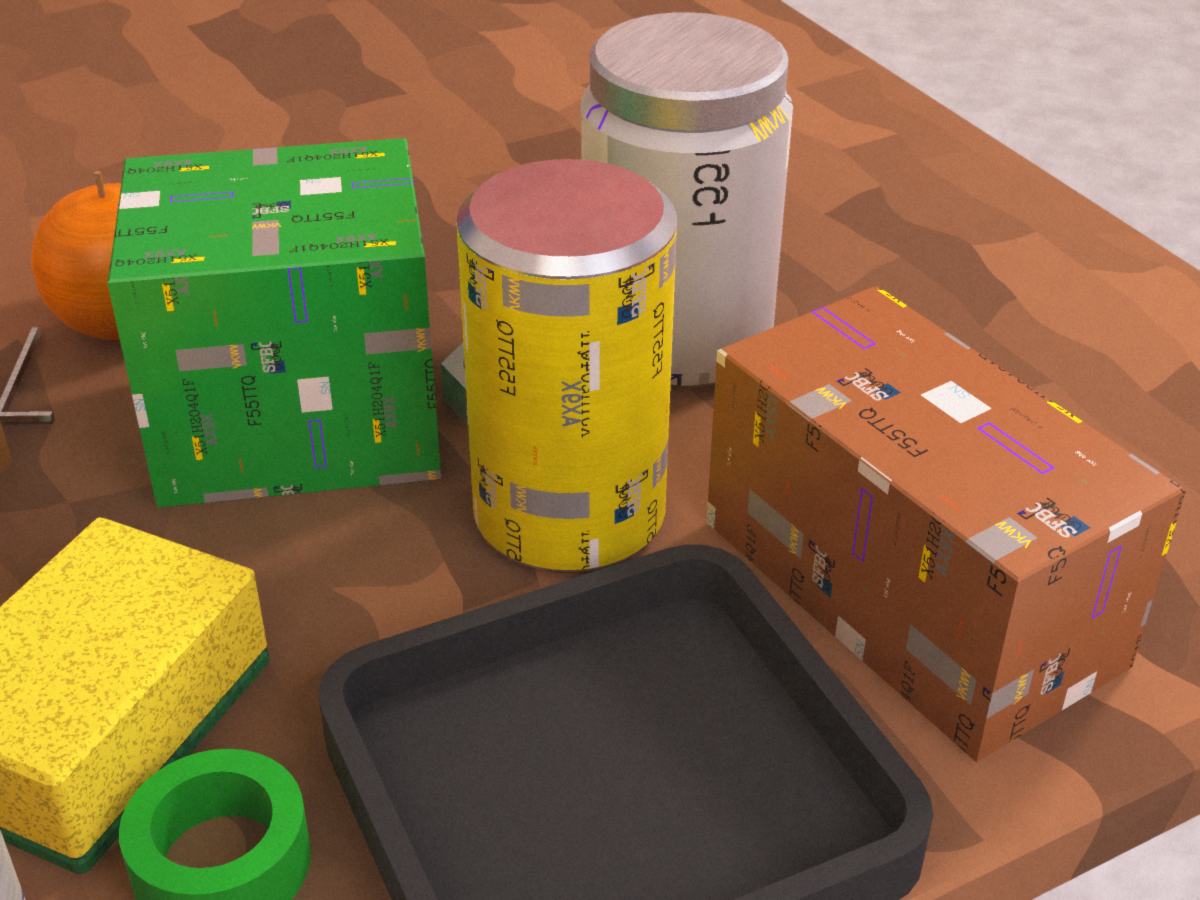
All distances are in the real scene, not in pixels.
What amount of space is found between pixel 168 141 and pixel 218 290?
292mm

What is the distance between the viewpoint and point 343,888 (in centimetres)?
43.0

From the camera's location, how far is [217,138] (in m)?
0.767

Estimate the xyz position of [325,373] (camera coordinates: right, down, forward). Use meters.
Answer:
(-0.091, -0.025, 0.529)

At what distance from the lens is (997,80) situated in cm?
280.3

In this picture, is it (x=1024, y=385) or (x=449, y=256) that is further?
(x=449, y=256)

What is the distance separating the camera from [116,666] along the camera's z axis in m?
0.439

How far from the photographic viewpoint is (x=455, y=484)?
0.563 m

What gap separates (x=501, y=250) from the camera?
45.6 centimetres

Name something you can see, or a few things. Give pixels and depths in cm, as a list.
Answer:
- box [275, 320]: 51.3 cm
- tray [621, 749]: 46.4 cm

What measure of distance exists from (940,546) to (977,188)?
0.335 metres

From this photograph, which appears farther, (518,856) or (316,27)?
(316,27)

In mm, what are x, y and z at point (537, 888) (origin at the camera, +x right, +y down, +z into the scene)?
(-17, 117, 426)

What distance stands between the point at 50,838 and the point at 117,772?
0.024m

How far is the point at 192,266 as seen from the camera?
50.1cm

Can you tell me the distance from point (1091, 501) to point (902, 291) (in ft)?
0.768

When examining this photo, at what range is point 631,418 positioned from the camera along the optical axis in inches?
19.33

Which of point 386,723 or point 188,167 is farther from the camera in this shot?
point 188,167
